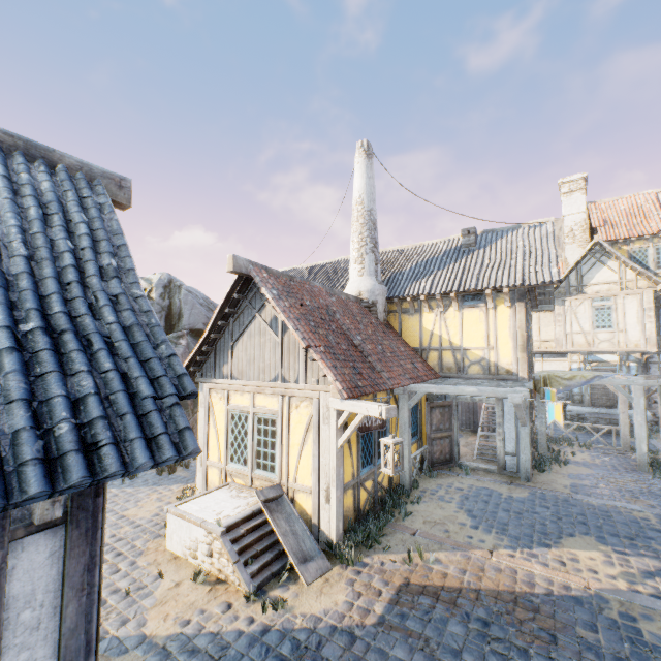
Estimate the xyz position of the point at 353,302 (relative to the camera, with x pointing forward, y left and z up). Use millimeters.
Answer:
(11438, -804, 983)

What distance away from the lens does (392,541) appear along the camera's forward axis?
6.64 m

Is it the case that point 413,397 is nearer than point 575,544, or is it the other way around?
point 575,544

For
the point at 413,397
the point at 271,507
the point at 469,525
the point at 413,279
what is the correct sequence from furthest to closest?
1. the point at 413,279
2. the point at 413,397
3. the point at 469,525
4. the point at 271,507

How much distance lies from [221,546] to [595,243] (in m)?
21.8

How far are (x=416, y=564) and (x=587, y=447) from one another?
447 inches

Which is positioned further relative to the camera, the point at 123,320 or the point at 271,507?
the point at 271,507

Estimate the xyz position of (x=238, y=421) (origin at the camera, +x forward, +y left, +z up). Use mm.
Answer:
(7855, 2197, -2173)

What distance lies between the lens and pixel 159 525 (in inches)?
286

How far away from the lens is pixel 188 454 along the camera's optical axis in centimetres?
251

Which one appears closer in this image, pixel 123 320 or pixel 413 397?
pixel 123 320

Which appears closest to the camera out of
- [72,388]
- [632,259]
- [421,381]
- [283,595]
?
[72,388]

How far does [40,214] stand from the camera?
3174mm

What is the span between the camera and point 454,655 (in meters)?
4.12

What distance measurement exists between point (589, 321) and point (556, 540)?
15371mm

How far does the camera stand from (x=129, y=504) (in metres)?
8.25

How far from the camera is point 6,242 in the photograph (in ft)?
9.03

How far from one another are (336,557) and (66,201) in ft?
22.4

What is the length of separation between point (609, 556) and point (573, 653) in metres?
2.97

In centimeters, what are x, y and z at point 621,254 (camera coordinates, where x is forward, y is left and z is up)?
(1683, -1480, 387)

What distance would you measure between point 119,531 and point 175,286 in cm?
960

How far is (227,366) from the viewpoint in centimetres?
821

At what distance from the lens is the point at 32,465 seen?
180cm
